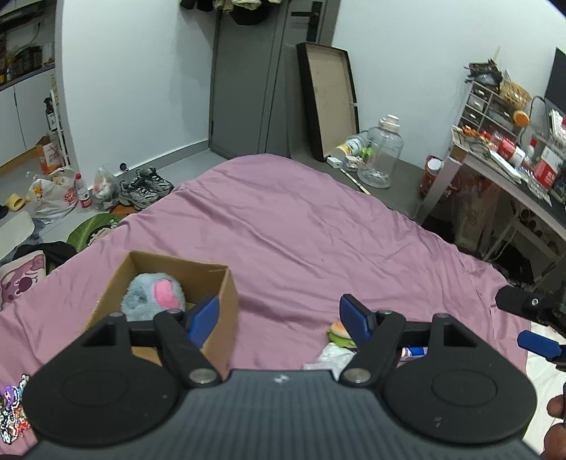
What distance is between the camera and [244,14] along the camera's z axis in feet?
2.968

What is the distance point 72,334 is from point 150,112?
1.278 m

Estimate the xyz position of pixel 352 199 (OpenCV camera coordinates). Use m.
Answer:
(0.171, -0.086, 0.607)

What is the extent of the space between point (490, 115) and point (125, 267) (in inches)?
39.00

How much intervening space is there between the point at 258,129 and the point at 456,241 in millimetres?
1133

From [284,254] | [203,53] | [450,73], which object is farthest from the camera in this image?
[203,53]

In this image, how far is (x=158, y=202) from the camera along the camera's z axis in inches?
20.59

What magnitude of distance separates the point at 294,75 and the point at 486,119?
62.7 centimetres

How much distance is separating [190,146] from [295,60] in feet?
3.547

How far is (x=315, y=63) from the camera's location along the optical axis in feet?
2.402

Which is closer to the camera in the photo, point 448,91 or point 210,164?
point 448,91

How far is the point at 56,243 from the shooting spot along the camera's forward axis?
0.835 m

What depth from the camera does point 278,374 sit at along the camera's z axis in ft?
0.198

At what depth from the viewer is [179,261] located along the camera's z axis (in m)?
0.317

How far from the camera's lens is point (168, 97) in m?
1.224

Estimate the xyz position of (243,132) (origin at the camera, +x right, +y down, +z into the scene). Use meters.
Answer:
(-0.215, -0.607, 1.456)

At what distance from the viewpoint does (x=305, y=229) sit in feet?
1.707

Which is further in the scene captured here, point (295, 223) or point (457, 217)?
point (457, 217)

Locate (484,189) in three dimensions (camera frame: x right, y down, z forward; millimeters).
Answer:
(686, -157, 679)

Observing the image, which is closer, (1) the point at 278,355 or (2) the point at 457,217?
(1) the point at 278,355

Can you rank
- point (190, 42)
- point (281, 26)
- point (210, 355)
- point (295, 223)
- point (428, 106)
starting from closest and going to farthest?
point (210, 355), point (295, 223), point (428, 106), point (281, 26), point (190, 42)

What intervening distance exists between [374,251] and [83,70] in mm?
1338

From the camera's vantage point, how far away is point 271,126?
4.303 feet
